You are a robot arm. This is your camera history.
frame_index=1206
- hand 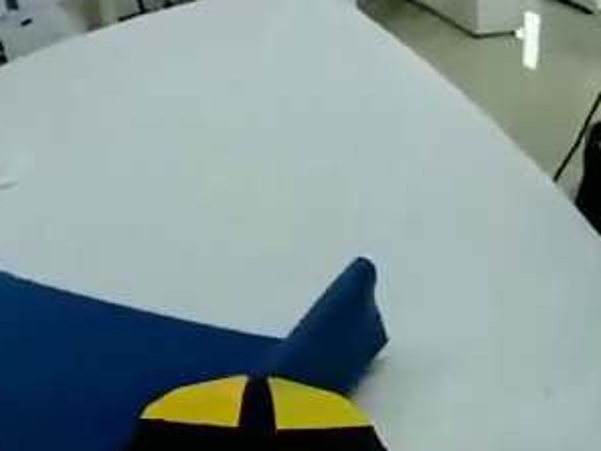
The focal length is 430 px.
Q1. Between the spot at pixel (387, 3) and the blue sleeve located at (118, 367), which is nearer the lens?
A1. blue sleeve located at (118, 367)

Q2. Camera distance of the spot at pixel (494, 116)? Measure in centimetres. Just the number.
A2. 172.8

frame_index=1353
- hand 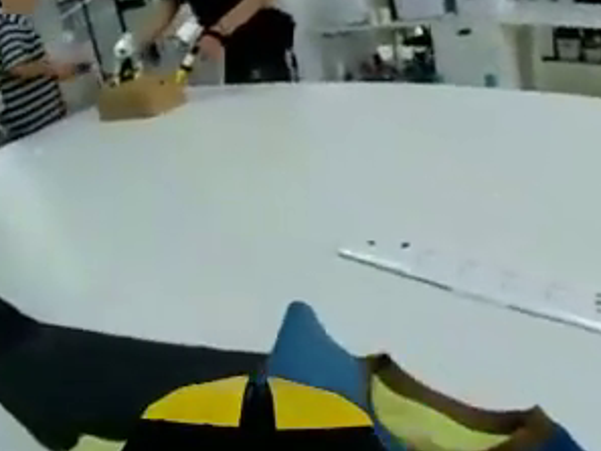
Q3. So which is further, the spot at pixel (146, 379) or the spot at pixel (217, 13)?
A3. spot at pixel (217, 13)

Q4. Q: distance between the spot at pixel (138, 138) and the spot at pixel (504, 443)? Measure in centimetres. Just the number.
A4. 99.6

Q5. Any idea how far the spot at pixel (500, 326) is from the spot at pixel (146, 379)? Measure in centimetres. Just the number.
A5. 28.1

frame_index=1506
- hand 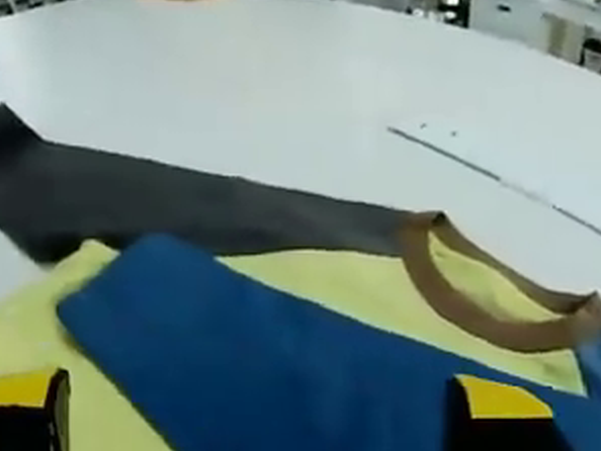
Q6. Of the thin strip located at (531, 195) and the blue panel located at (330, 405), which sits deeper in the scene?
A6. thin strip

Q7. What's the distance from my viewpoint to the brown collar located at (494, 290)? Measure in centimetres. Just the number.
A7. 22.2

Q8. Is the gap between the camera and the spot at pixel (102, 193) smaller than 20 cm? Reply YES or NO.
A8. NO

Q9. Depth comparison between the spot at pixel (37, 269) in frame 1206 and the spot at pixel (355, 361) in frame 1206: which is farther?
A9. spot at pixel (37, 269) in frame 1206

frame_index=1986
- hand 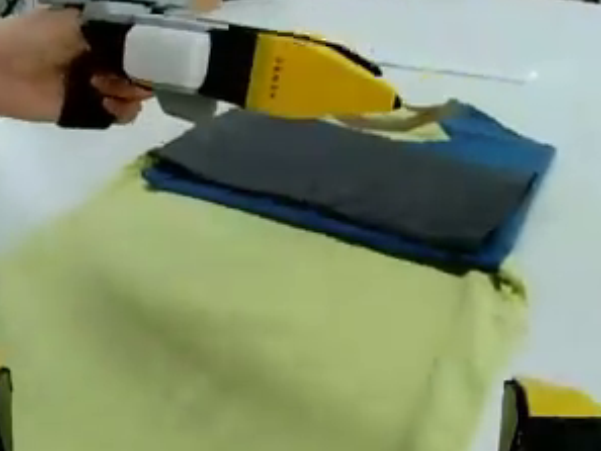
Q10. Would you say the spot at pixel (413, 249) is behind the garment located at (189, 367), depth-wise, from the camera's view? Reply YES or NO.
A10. YES

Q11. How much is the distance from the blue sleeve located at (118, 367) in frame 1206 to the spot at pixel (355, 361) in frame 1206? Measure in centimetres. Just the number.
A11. 12.6

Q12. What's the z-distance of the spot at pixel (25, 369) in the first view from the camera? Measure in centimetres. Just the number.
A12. 20.5

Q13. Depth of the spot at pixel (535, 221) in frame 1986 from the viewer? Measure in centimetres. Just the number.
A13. 24.8

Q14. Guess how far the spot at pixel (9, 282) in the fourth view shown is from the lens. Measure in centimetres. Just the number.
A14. 27.7

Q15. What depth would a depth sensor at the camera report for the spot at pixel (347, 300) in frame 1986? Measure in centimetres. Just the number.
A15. 22.9

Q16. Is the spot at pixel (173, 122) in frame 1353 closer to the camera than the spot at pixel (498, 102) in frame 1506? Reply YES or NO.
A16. NO

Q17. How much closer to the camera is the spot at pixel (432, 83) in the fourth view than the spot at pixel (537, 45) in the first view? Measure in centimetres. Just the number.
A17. 179.1

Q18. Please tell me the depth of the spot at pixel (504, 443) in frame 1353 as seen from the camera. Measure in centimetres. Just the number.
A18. 21.1

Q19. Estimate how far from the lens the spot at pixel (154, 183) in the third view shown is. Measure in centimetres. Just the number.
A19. 30.4

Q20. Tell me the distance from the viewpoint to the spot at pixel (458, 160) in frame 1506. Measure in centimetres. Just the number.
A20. 35.4

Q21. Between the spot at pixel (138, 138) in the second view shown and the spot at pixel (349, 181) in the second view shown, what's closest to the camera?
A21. spot at pixel (349, 181) in the second view shown

